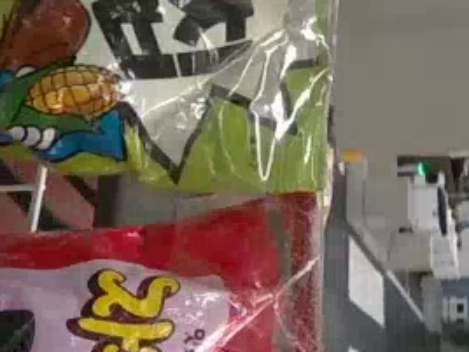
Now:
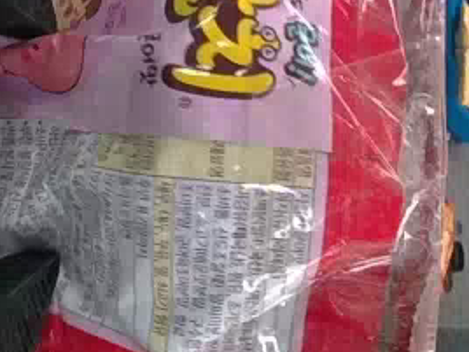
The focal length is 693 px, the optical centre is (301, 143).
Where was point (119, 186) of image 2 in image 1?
out of view
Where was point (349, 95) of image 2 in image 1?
out of view
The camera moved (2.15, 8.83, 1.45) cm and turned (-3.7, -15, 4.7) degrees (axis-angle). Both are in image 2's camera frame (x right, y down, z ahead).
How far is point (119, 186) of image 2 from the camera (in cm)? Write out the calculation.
Match in image 1: out of view, so can't triangulate
Depth ≈ 15.3 cm
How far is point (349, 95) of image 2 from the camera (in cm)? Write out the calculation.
Match in image 1: out of view, so can't triangulate
Depth ≈ 15.6 cm
